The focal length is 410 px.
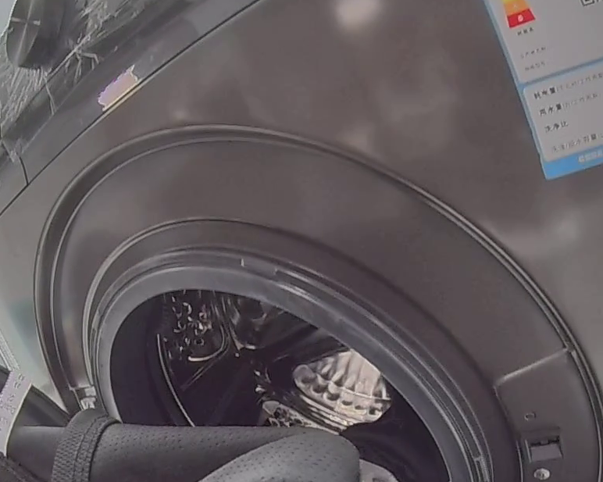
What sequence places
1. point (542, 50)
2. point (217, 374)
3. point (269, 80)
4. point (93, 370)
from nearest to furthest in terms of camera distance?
1. point (542, 50)
2. point (269, 80)
3. point (93, 370)
4. point (217, 374)

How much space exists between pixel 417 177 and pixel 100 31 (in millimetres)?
185

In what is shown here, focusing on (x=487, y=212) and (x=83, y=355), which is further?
(x=83, y=355)

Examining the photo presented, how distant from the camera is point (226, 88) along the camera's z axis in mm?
185

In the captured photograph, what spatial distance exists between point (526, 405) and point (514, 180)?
11.5 cm

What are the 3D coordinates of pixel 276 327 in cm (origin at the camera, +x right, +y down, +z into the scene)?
(-3.8, 13.3, 61.4)

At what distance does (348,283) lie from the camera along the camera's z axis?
19.9 cm

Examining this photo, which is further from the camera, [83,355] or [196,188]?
[83,355]

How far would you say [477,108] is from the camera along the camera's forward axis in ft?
0.468

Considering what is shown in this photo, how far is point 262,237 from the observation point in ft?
0.699

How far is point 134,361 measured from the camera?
0.346 m

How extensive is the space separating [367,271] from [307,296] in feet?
0.111

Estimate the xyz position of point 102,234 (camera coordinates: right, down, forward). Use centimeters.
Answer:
(-13.8, -0.5, 26.8)

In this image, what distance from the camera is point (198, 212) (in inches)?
8.91

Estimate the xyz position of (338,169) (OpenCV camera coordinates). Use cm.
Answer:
(1.6, -3.2, 17.8)

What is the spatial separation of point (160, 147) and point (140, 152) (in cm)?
1.6

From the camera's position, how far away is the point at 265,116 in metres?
0.182

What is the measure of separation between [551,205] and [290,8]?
13.5 cm

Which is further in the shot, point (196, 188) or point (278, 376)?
point (278, 376)

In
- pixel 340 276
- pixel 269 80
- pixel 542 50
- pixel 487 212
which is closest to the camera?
pixel 542 50

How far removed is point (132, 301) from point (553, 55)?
27.6 cm

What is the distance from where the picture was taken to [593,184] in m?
0.131

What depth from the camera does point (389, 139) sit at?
161 millimetres
